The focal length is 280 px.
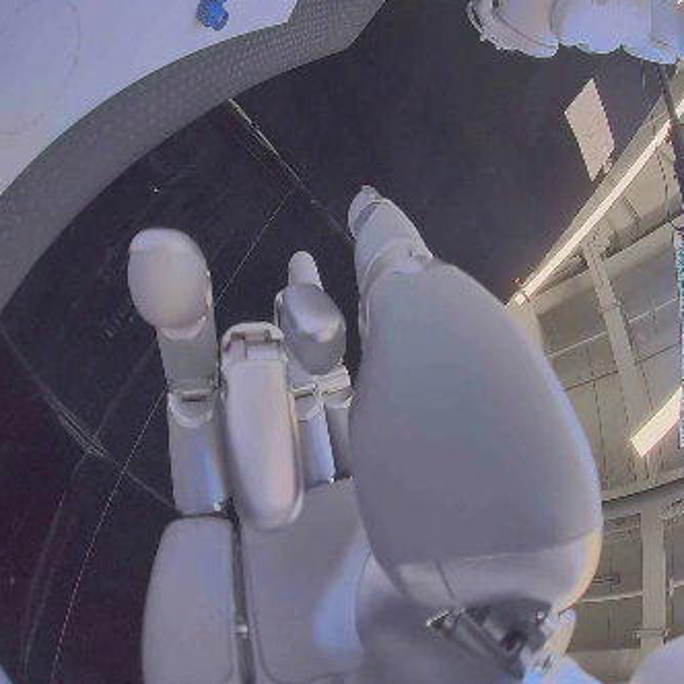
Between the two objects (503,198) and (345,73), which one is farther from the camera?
(503,198)

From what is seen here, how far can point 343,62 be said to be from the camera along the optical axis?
2.379 ft

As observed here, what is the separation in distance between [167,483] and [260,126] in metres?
0.904

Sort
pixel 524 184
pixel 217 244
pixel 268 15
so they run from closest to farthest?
pixel 268 15 < pixel 217 244 < pixel 524 184

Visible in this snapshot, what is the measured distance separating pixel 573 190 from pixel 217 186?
1386 millimetres

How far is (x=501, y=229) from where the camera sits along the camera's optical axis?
3.218 feet

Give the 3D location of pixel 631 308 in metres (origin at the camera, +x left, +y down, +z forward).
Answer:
(-2.595, -0.182, 1.611)

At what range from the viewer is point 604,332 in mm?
1859

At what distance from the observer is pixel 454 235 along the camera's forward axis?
39.69 inches

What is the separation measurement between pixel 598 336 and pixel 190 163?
3.153 m

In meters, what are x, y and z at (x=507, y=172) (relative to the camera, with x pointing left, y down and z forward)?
(-0.634, -0.527, 0.861)

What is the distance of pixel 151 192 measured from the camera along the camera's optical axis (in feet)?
1.935

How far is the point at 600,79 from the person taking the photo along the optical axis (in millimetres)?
591

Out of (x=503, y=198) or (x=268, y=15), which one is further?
(x=503, y=198)

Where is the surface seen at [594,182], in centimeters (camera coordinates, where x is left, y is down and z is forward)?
(-110.8, -55.7, 80.8)

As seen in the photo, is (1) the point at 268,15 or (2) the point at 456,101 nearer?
(1) the point at 268,15

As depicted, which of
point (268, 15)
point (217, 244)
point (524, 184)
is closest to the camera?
point (268, 15)

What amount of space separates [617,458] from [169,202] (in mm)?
3181

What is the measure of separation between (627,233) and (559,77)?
2.448 meters

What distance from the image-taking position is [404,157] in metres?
0.877

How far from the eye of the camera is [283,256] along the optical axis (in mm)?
834

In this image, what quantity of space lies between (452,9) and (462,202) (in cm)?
58.1

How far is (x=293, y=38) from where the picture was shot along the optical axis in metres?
0.313
